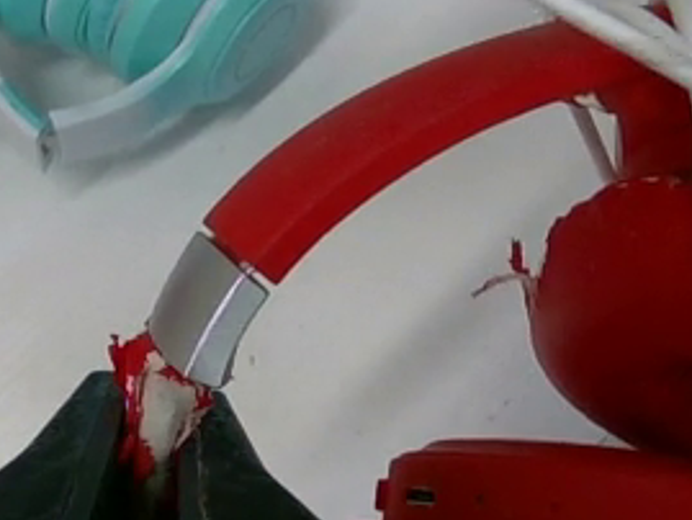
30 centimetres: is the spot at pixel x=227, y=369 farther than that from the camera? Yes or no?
No
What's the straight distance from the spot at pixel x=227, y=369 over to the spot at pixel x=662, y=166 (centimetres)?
6.6 centimetres
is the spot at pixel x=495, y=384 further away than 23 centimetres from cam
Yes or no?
Yes
